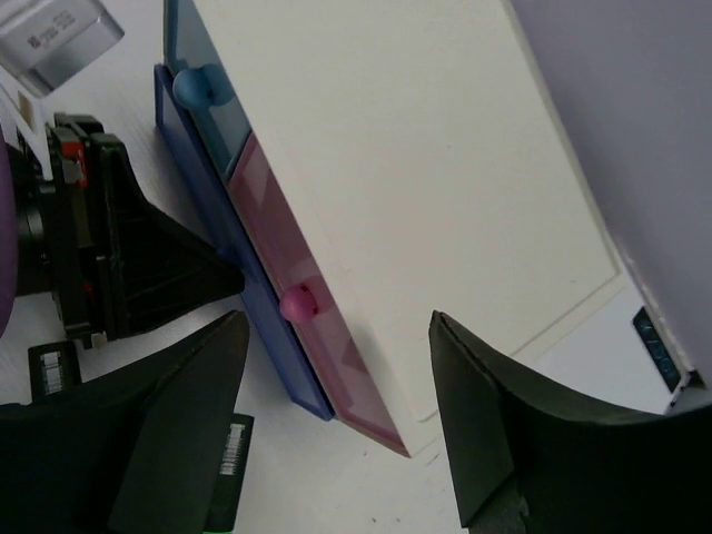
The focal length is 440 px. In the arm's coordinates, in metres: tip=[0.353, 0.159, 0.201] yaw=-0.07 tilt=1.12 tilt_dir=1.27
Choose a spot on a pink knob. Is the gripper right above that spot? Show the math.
Pink knob: pixel (297, 303)
Where the gripper would land: (312, 325)
Gap right in the image ~ 0.004 m
Gap up in the image ~ 0.013 m
Image right, in the arm's axes = (cos(yaw), sin(yaw)) = (cos(-0.07), sin(-0.07)) = (0.998, -0.070)
Image up, in the arm's axes = (-sin(yaw), cos(yaw)) = (0.070, 0.998)
Move = gap right * image right + gap up * image up = 0.004 * (0.998, -0.070) + 0.013 * (0.070, 0.998) = (0.005, 0.013) m
Goal = tip + move = (0.353, 0.159) + (0.005, 0.013) = (0.358, 0.172) m
Distance to move = sqrt(0.005**2 + 0.013**2) = 0.014 m
Lined up (within 0.02 m)? 0.014 < 0.02, so yes
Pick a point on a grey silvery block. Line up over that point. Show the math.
Grey silvery block: pixel (55, 39)
Where the gripper would land: (312, 325)
Gap right in the image ~ -0.098 m
Gap up in the image ~ 0.098 m
Image right, in the arm's axes = (cos(yaw), sin(yaw)) = (cos(-0.07), sin(-0.07)) = (0.998, -0.070)
Image up, in the arm's axes = (-sin(yaw), cos(yaw)) = (0.070, 0.998)
Move = gap right * image right + gap up * image up = -0.098 * (0.998, -0.070) + 0.098 * (0.070, 0.998) = (-0.091, 0.105) m
Goal = tip + move = (0.353, 0.159) + (-0.091, 0.105) = (0.262, 0.264) m
Distance to move = sqrt((-0.091)**2 + 0.105**2) = 0.139 m
Lined up to begin with (within 0.02 m)? 0.139 >= 0.02, so no
